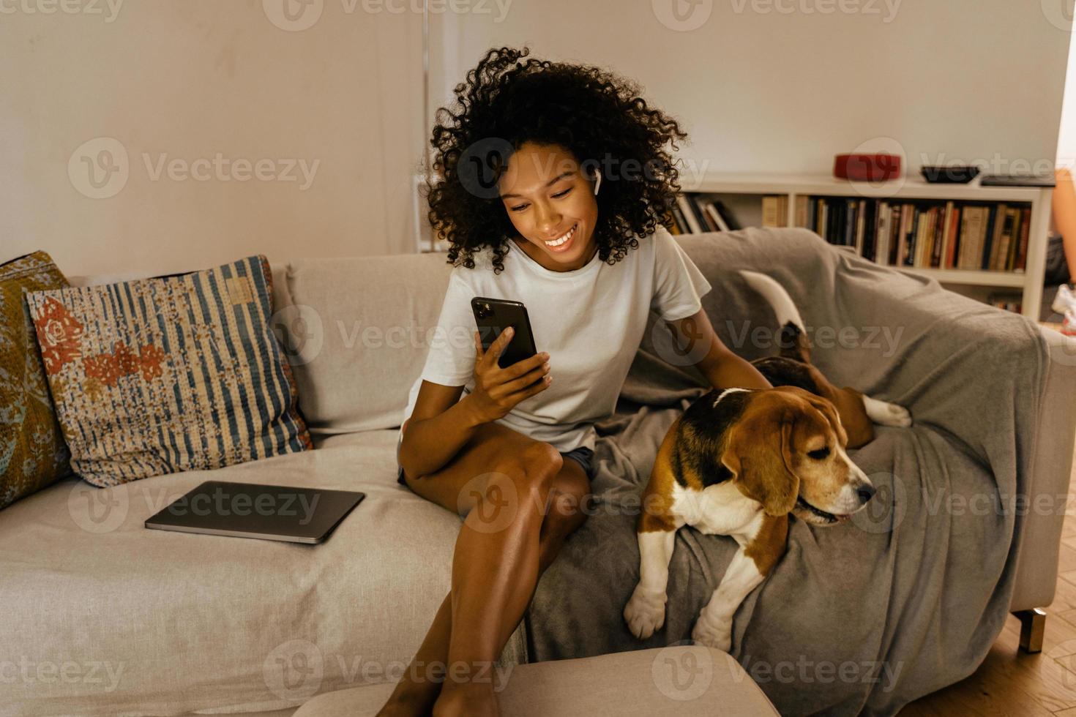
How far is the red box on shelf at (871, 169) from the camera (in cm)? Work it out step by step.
Endpoints: (833, 168), (901, 167)
Real span ≈ 26.8 cm
Span in the image = √((901 - 833)² + (168 - 167)²) = 68 px
Focal length ≈ 830 px
Depth = focal length · real span / span in the image = 830 · 26.8 / 68 = 327.1 cm
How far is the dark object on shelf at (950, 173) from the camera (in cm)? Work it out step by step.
Endpoints: (920, 173), (980, 173)
Real span ≈ 22.6 cm
Span in the image = 980 - 920 = 60 px
Depth = focal length · real span / span in the image = 830 · 22.6 / 60 = 312.6 cm
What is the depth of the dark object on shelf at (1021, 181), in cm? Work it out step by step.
Endpoints: (979, 180), (1054, 181)
Real span ≈ 27.6 cm
Span in the image = √((1054 - 979)² + (181 - 180)²) = 75 px
Depth = focal length · real span / span in the image = 830 · 27.6 / 75 = 305.4 cm
